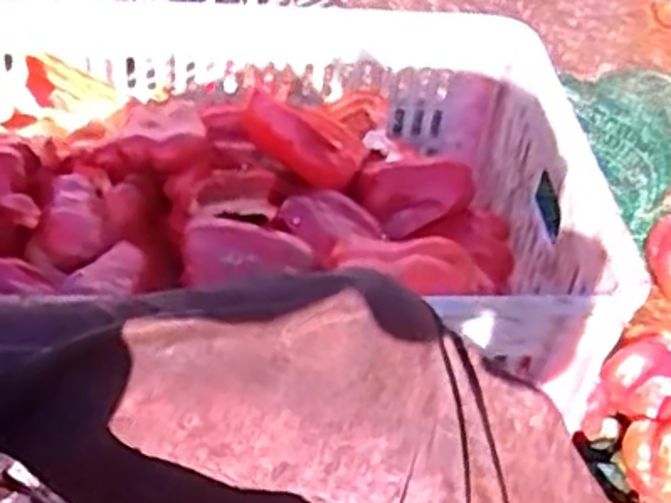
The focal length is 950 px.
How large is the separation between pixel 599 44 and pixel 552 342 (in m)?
0.974

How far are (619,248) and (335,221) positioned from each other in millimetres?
212

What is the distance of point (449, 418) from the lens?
1.440 ft

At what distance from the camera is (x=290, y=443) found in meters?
0.385

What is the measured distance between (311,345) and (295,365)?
1.1cm

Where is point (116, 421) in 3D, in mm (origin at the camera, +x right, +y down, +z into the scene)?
(-84, 66, 354)

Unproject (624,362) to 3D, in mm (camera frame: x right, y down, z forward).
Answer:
(250, 99, 835)

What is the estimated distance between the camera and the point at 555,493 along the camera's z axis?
1.795 ft

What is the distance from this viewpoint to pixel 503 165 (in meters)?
0.784

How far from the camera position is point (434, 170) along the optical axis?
2.451 feet

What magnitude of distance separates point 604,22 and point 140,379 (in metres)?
1.259

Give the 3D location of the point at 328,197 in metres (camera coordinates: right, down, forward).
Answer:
(-0.006, -0.038, 0.713)

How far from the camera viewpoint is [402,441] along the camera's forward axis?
1.357 ft

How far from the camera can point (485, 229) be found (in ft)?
2.476

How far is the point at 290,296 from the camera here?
0.405m

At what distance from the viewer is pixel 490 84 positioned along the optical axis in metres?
0.807
